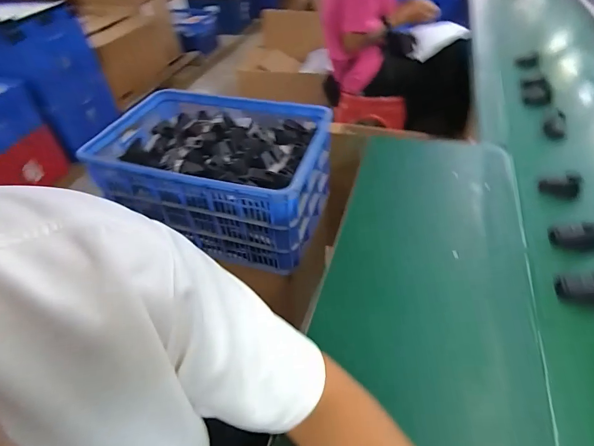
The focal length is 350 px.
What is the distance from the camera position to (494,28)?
2.157 meters

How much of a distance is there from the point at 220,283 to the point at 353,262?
48.1 centimetres

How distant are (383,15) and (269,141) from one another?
0.774m

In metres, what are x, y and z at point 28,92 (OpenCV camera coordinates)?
(-1.544, -0.748, 2.012)

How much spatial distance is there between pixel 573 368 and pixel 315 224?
706 mm

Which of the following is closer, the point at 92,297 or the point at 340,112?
the point at 92,297

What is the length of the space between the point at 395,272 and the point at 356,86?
43.22 inches

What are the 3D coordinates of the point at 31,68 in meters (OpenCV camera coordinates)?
(-1.492, -0.869, 1.968)

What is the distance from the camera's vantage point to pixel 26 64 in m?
1.947

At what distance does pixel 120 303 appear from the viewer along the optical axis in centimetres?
19.6

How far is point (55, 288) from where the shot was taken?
180 mm

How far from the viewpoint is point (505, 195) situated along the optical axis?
0.650 meters

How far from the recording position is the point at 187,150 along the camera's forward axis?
1009 mm

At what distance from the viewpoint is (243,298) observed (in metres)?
0.298

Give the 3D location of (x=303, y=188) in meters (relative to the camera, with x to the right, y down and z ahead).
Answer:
(0.016, -0.085, 0.871)

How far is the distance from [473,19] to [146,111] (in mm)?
2121

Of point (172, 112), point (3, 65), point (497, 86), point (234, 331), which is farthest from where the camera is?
point (3, 65)

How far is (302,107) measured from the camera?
103.6 centimetres

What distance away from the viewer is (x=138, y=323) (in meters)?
0.202

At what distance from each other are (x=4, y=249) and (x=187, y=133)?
38.32 inches

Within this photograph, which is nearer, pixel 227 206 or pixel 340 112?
pixel 227 206

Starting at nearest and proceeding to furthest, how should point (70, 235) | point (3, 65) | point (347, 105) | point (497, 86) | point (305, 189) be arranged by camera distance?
point (70, 235) < point (305, 189) < point (497, 86) < point (347, 105) < point (3, 65)

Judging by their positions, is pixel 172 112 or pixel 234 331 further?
pixel 172 112
